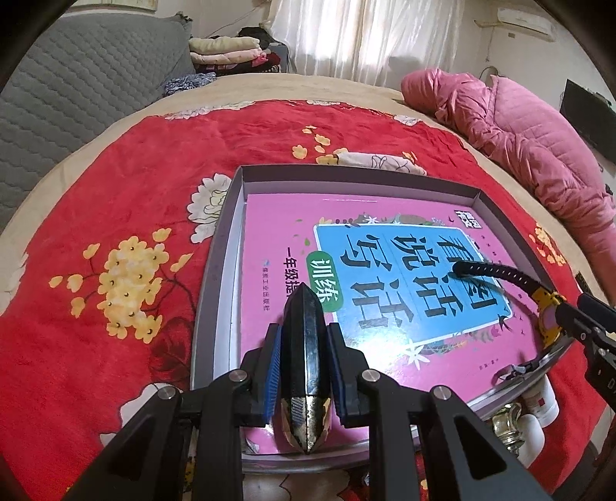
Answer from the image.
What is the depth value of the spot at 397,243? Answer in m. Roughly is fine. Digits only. 0.19
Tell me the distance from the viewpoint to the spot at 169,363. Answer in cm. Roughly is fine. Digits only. 11
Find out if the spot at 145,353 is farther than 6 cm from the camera Yes
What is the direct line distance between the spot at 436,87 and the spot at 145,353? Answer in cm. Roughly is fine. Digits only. 112
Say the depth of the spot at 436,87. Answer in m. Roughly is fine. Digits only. 0.62
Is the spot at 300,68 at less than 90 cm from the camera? No
